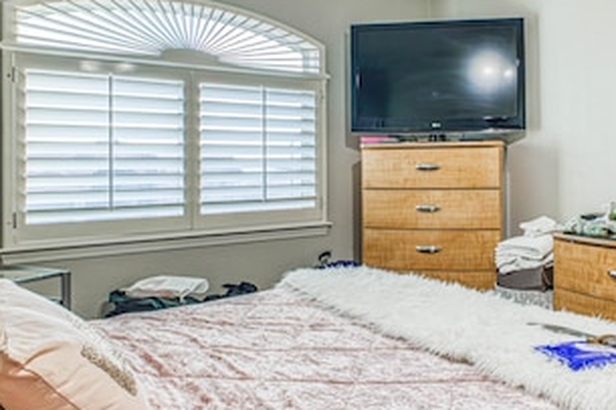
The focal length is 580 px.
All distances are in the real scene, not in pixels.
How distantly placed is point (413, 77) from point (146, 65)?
1504mm

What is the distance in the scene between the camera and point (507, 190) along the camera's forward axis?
3520mm

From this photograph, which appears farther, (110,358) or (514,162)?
(514,162)

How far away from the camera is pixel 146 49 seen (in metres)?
3.24

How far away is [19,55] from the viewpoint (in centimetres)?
299

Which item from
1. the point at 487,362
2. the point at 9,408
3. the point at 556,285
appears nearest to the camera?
the point at 9,408

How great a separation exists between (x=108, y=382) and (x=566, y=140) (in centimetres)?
279

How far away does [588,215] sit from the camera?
2798mm

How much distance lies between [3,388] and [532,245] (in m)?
2.37

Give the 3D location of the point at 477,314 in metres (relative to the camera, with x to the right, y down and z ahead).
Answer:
(0.52, 0.33, 1.71)

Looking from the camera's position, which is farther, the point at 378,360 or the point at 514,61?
the point at 514,61

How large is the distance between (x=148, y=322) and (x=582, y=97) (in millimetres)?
2451

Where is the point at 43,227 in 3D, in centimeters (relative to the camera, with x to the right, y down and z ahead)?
(-122, 10, 306)

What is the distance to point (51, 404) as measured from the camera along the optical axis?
42.1 inches

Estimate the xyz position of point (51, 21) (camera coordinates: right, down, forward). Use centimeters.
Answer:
(-120, -90, 304)

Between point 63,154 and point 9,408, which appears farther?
point 63,154

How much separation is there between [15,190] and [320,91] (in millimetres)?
1719

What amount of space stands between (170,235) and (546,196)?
84.0 inches

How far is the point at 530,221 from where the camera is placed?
3.35 m

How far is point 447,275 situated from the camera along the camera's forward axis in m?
3.22

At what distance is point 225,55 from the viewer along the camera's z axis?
3.45 meters

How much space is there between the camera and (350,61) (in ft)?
12.2

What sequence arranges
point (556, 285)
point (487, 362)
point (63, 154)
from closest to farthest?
point (487, 362), point (556, 285), point (63, 154)
